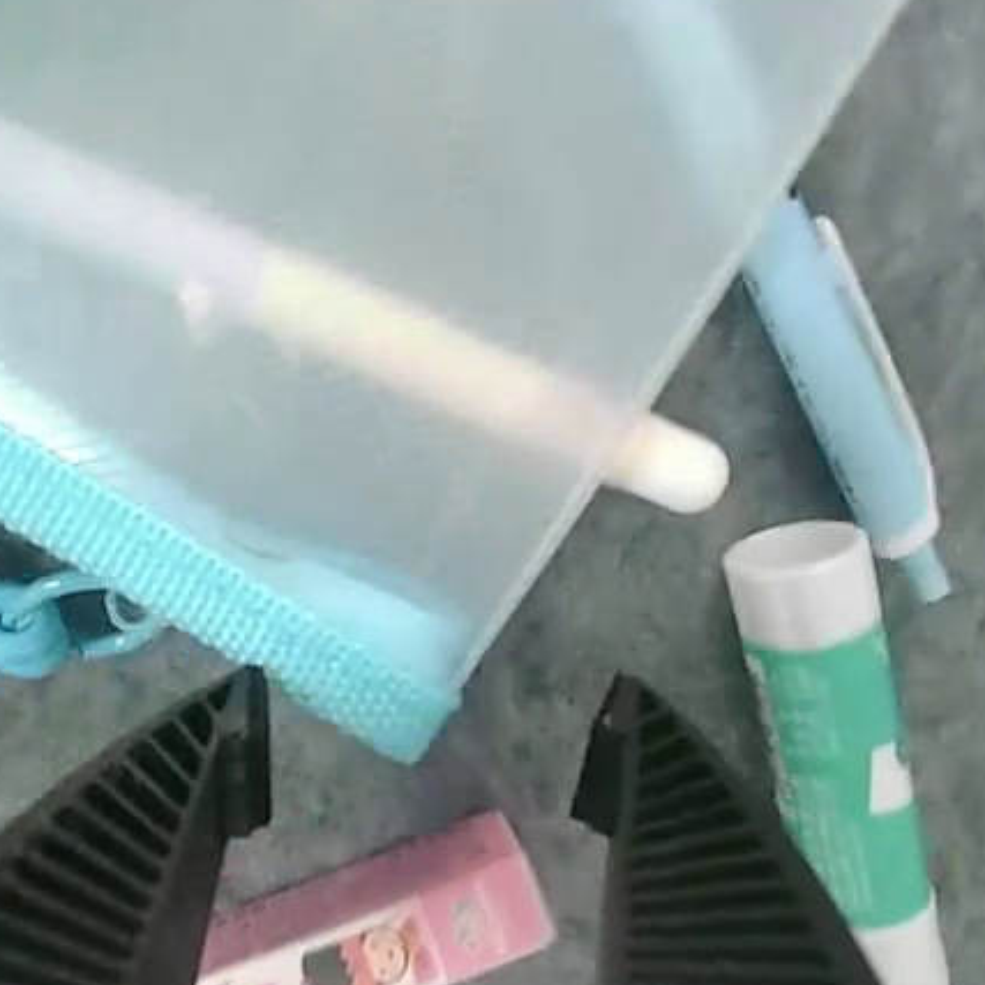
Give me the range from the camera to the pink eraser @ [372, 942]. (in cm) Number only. 15.2
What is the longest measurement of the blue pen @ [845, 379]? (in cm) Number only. 6.8
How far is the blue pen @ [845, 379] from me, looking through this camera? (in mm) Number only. 156
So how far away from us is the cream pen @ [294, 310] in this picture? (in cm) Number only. 14.5
